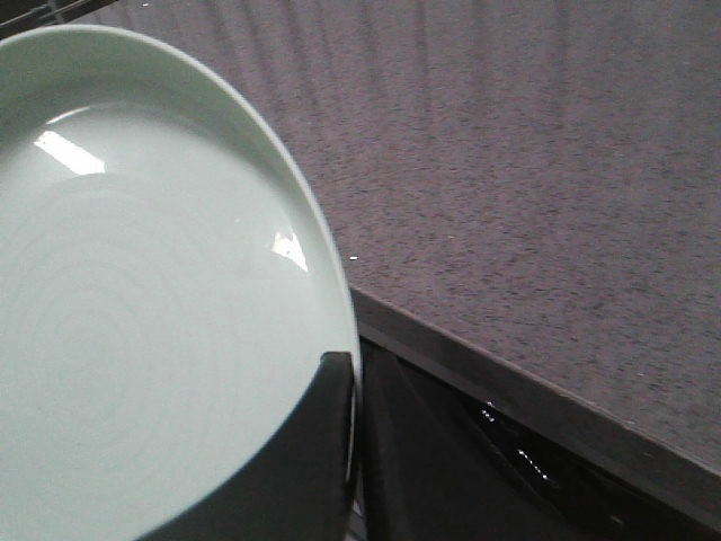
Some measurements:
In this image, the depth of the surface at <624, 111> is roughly 50.3 cm.
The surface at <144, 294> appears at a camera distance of 15.7 cm.
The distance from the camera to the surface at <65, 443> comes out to 15.3 cm.
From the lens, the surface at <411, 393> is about 9.6 cm away.
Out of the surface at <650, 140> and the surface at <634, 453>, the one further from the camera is the surface at <650, 140>.
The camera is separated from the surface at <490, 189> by 44.6 cm.
